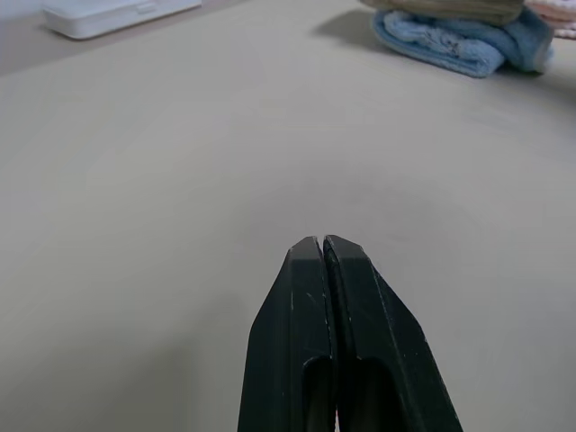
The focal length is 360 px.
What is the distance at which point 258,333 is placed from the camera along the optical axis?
2.52 inches

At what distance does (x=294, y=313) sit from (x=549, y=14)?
1.745 ft

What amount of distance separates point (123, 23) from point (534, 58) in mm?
453

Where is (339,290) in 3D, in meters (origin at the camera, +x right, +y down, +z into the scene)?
(0.010, 0.014, 0.069)

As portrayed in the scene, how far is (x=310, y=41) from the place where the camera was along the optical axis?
0.396 metres

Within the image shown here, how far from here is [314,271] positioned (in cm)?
7.5

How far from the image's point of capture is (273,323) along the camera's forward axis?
0.212 ft

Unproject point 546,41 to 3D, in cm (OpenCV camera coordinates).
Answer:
(23.9, -16.4, 32.4)

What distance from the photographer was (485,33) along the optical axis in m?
0.333

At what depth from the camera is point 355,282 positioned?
0.070m

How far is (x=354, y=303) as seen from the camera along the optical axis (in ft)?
0.216

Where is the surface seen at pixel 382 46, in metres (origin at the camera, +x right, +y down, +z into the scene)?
(0.103, -0.190, 0.389)

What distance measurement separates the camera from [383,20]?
373mm

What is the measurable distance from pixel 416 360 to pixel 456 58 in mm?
367

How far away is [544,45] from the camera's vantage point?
1.064ft
